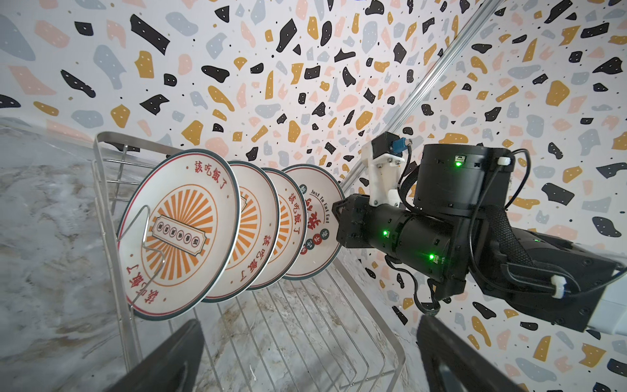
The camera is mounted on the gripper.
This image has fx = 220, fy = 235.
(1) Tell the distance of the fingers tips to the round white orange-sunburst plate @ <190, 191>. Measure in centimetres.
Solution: around 23.8 centimetres
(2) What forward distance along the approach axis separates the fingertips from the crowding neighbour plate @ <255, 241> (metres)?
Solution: around 0.173 metres
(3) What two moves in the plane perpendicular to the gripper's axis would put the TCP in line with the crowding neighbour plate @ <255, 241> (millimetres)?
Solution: 66 millimetres to the left / 77 millimetres down
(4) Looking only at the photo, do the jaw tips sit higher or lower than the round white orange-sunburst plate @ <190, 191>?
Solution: lower
